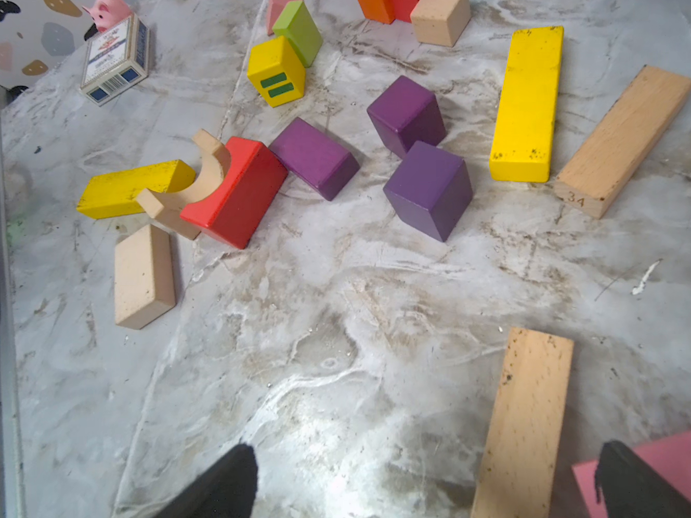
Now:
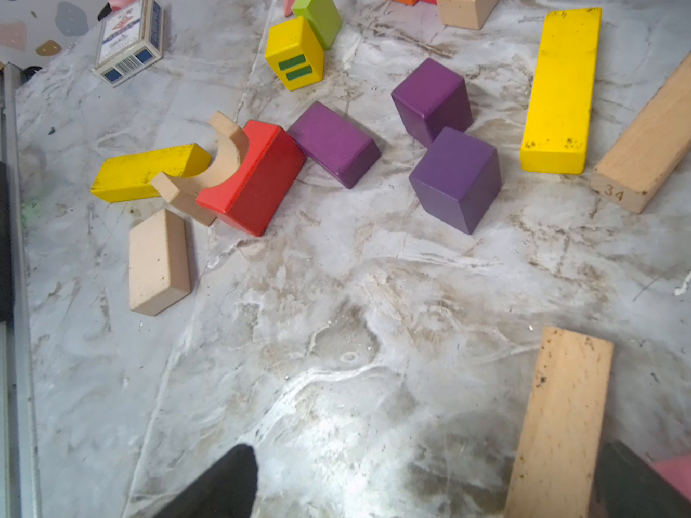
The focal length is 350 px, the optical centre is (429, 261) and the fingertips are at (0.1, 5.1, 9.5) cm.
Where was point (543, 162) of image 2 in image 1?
[510, 172]
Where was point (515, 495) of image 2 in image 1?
[483, 487]
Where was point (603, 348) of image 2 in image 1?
[564, 346]
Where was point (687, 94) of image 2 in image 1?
[641, 106]
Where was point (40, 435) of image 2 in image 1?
[26, 451]
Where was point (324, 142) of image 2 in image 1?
[305, 156]
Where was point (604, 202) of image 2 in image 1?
[568, 208]
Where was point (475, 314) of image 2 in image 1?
[448, 318]
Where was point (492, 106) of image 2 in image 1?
[465, 120]
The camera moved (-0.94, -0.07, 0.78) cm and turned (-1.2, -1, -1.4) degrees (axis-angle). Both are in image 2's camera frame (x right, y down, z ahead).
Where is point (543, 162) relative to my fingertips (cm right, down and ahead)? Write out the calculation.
In image 1: (510, 172)
Lens distortion: small
With the camera's turn undone = (510, 172) rotated by (1.2, 1, 1.4) degrees = (519, 166)
Disparity in x = 519 − 543 = -24 px
Pixels from centre = 519 − 429 = 90 px
Depth = (focal length × move right − pixels from centre × move ahead) ÷ disparity = (350 × (-0.94) − 90 × 0.78) ÷ (-24) = (-329 − 70.2) ÷ (-24) = -399.2 ÷ (-24) = 16.6 cm
Right of the camera ≈ 5.4 cm
Down from the camera ≈ -4.4 cm
From the fingertips = (right, down, depth) − fingertips = (5.4, -4.4, 16.6) − (0.1, 5.1, 9.5) = (5.3, -9.5, 7.1) cm
If I closed now, would that point be between the fingertips? no
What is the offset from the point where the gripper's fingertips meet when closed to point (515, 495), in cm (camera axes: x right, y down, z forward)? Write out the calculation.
In image 1: (483, 487)
Lens distortion: small
With the camera's turn undone = (483, 487) rotated by (1.2, 1, 1.4) degrees = (483, 479)
Disparity in x = 483 − 515 = -32 px
Pixels from centre = 483 − 429 = 54 px
Depth = (focal length × move right − pixels from centre × move ahead) ÷ disparity = (350 × (-0.94) − 54 × 0.78) ÷ (-32) = (-329 − 42.12) ÷ (-32) = -371.12 ÷ (-32) = 11.6 cm
Right of the camera ≈ 2.9 cm
Down from the camera ≈ 7.2 cm
From the fingertips = (right, down, depth) − fingertips = (2.9, 7.2, 11.6) − (0.1, 5.1, 9.5) = (2.8, 2.1, 2.1) cm
If I closed now, would that point be between the fingertips? no
